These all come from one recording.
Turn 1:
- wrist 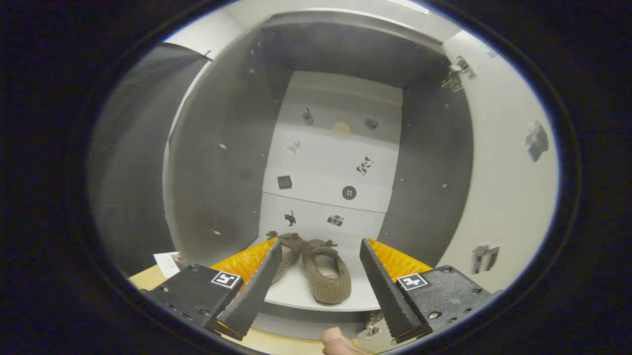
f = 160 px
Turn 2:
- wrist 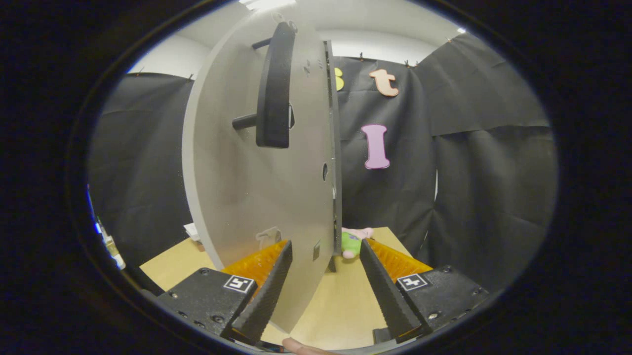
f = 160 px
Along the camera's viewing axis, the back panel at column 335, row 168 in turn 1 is 42 cm out.
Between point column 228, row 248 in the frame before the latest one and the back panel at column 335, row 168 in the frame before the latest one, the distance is 34 cm.
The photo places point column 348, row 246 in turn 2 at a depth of 56 cm.
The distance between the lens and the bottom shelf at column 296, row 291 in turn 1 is 23 cm.
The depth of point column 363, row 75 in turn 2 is 81 cm.
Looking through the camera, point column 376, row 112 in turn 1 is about 41 cm away.
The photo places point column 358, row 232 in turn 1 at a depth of 42 cm.
